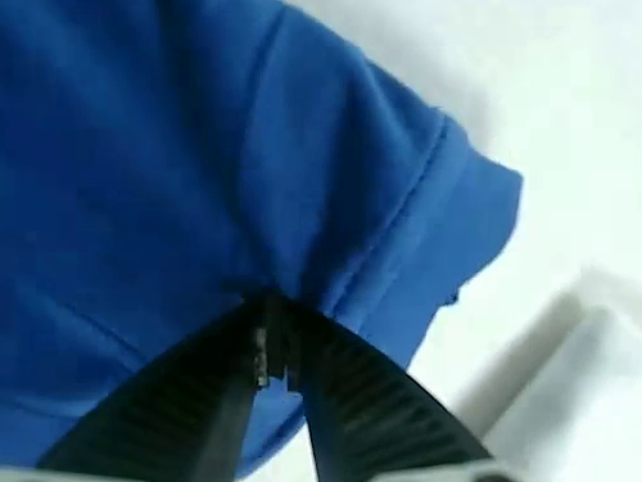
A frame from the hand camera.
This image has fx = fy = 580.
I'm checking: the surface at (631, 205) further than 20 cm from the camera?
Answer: nope
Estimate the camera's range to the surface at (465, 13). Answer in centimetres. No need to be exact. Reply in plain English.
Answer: The surface at (465, 13) sits 12 cm from the camera.
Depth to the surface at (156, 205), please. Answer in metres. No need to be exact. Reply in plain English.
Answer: Relative to the camera, the surface at (156, 205) sits at a depth of 0.13 m.
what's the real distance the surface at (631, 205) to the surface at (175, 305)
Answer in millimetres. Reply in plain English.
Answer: The estimated distance from the surface at (175, 305) to the surface at (631, 205) is 115 mm.
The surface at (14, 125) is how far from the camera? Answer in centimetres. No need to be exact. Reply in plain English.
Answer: The range from the camera to the surface at (14, 125) is 13 cm.
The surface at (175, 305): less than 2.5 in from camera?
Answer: nope
